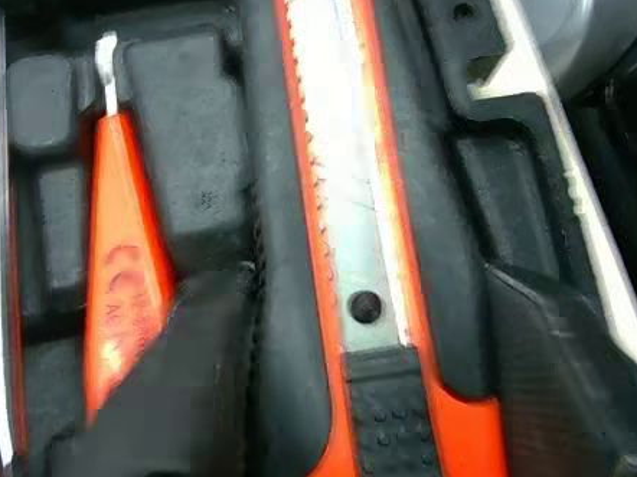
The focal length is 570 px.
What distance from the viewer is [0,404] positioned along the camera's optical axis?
0.086m

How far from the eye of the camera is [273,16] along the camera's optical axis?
104 millimetres

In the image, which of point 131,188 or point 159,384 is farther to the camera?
point 131,188

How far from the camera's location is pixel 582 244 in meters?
0.097

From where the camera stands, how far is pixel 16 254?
9.6cm

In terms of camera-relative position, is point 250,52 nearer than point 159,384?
No

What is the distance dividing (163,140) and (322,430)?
0.182 feet

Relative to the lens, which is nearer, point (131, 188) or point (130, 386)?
point (130, 386)

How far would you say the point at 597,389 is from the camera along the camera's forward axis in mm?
60

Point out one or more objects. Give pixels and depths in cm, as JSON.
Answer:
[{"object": "orange utility knife", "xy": [352, 232], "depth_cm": 9.5}]

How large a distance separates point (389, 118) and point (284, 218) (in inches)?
1.02

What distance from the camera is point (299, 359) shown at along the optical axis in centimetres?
8.4

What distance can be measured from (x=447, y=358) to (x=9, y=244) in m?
0.073

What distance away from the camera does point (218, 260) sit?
95 mm

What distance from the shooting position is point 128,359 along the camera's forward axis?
0.087 m

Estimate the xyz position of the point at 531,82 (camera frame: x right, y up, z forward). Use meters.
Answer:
(0.039, 0.028, 0.103)

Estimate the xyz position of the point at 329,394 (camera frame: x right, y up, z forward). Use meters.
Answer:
(0.002, -0.022, 0.081)
